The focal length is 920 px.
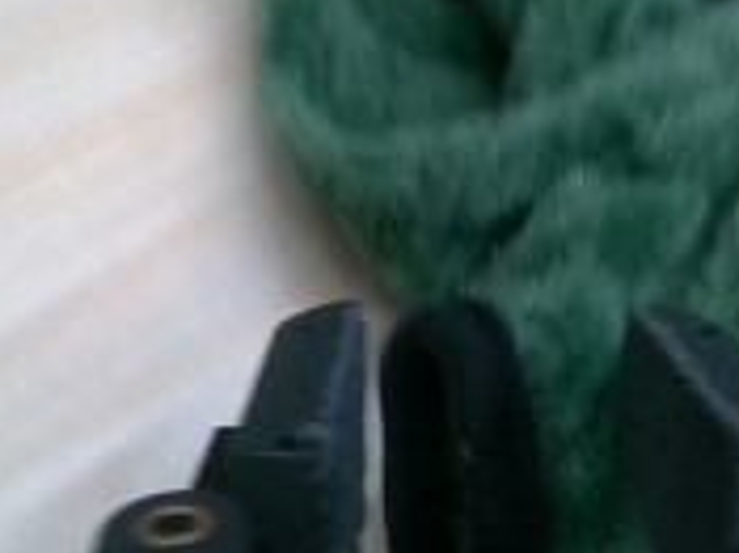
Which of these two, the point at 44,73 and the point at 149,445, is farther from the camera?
the point at 44,73

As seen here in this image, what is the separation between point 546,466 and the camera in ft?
0.374

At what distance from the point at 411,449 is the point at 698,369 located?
0.050m

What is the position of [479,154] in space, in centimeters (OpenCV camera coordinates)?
(1.9, -2.1, 15.9)

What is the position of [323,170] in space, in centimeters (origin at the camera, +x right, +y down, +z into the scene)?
(-0.8, -1.9, 16.9)

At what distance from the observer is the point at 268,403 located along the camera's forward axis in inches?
3.32

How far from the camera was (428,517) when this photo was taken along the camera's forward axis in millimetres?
124

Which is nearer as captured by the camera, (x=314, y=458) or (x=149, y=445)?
(x=314, y=458)

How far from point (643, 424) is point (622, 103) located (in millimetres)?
80

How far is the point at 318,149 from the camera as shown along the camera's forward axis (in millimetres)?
169

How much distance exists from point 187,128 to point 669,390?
0.127 m

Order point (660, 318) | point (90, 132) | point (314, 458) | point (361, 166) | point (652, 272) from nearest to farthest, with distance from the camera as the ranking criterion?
1. point (314, 458)
2. point (660, 318)
3. point (652, 272)
4. point (361, 166)
5. point (90, 132)

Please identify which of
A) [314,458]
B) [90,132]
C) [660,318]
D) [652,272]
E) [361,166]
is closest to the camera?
[314,458]

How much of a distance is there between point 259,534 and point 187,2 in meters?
0.161

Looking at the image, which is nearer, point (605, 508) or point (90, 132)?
point (605, 508)

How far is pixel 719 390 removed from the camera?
3.22 inches

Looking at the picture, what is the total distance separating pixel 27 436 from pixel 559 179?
3.86 inches

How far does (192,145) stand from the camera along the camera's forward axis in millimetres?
187

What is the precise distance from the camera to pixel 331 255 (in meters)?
0.176

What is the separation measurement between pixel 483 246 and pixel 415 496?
5.3 centimetres

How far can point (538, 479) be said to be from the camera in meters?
0.104

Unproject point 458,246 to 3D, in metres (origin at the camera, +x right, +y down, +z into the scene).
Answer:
(0.016, -0.005, 0.162)

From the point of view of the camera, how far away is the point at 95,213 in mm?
175
